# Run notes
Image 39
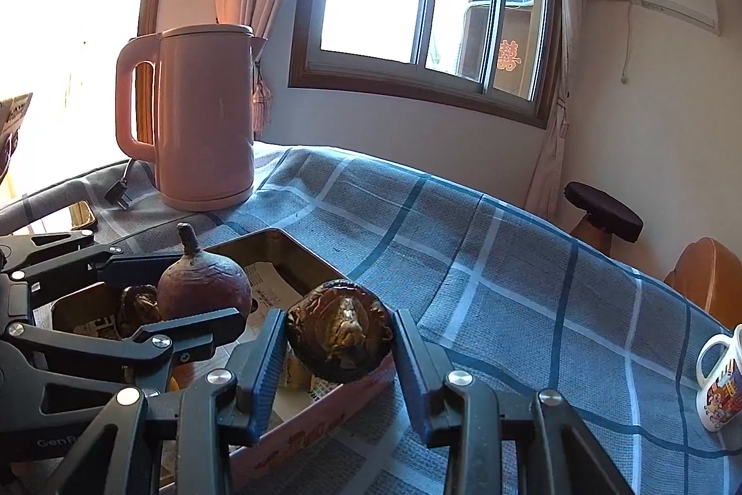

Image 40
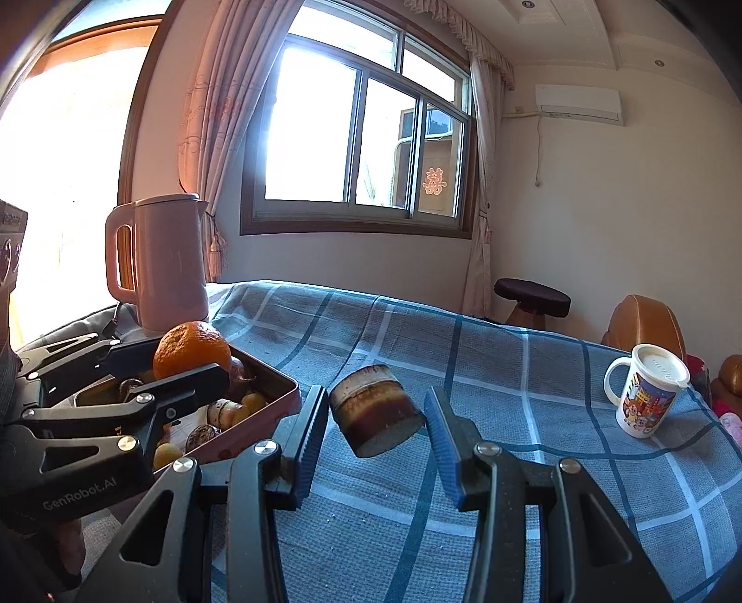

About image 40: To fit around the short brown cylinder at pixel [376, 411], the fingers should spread 3.1 cm.
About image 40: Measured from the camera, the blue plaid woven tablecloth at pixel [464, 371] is 35.1 cm away.
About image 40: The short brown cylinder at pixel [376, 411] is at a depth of 10.5 cm.
